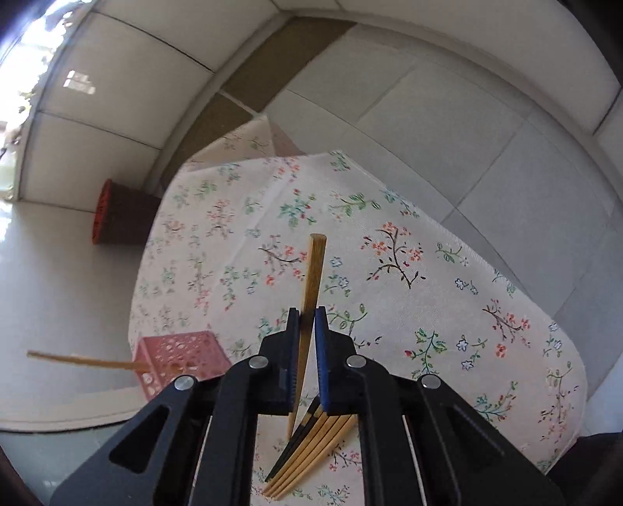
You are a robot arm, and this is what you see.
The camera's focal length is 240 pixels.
* **pixel (151, 139) depth estimate:** 76.0 centimetres
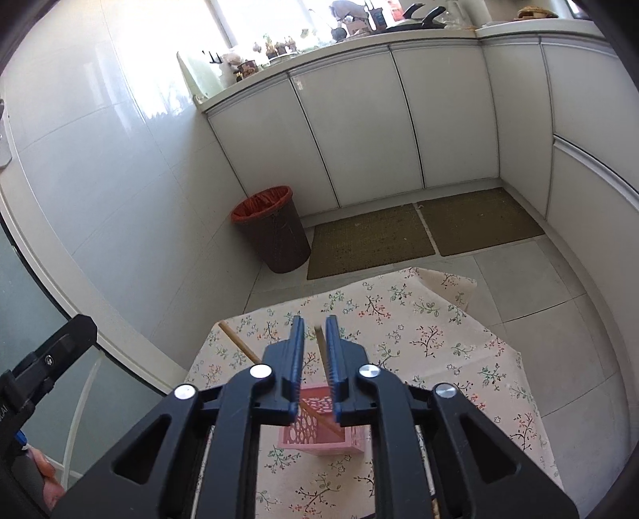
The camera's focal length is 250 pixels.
* **pixel (365, 370) depth estimate:** 7.7 centimetres
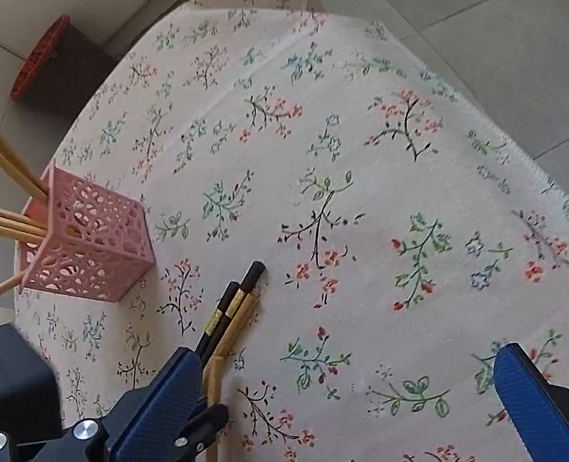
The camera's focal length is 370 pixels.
* **pixel (567, 45) depth estimate:** 39.2 centimetres
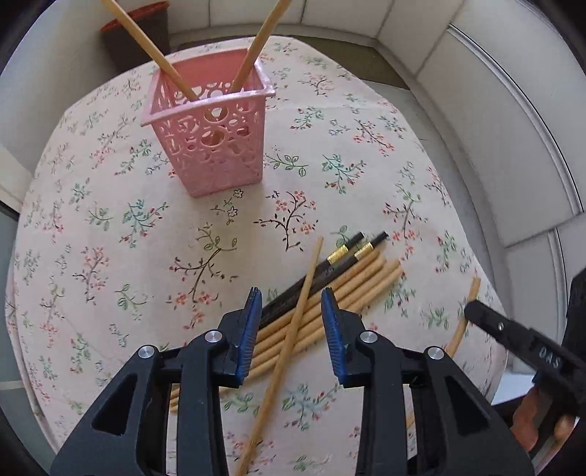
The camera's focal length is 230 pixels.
* **pixel (164, 365) depth estimate:** 6.3 centimetres
